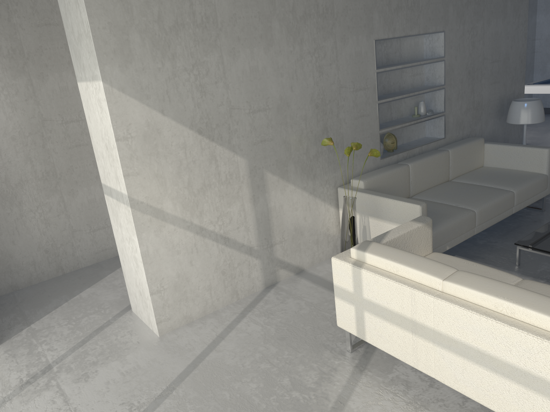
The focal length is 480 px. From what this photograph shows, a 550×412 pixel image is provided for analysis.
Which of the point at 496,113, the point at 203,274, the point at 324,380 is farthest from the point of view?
the point at 496,113

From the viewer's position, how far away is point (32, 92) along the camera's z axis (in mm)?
3874

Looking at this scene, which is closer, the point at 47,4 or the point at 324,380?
the point at 324,380

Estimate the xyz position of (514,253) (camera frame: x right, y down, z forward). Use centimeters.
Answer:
(184, 37, 366)

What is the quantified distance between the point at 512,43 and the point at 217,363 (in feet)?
14.7

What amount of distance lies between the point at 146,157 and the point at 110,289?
1524 mm

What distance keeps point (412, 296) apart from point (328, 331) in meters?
0.91

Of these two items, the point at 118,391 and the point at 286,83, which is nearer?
the point at 118,391

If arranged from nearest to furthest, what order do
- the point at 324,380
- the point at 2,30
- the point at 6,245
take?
the point at 324,380
the point at 2,30
the point at 6,245

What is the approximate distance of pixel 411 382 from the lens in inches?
96.4

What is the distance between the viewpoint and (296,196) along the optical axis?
3615 millimetres

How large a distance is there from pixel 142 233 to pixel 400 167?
2.16 meters

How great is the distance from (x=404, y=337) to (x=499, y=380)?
1.57 feet

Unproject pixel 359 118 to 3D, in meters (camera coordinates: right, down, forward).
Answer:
(0.68, -0.71, 3.86)

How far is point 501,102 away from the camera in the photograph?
5.11m

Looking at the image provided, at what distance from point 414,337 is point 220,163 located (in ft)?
5.39

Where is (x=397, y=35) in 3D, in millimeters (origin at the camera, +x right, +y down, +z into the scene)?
(1019, -1416, 3956)

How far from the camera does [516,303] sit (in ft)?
6.10

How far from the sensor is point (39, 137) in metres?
3.97

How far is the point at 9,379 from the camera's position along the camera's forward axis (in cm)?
288

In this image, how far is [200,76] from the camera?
296 cm

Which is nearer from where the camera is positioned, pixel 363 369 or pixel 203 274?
pixel 363 369

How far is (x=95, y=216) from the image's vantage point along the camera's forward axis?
437 cm
